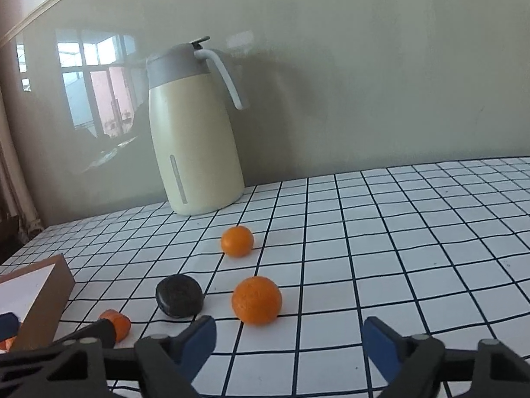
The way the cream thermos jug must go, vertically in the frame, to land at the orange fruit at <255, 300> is down.
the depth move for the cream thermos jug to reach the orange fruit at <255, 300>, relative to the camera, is closer
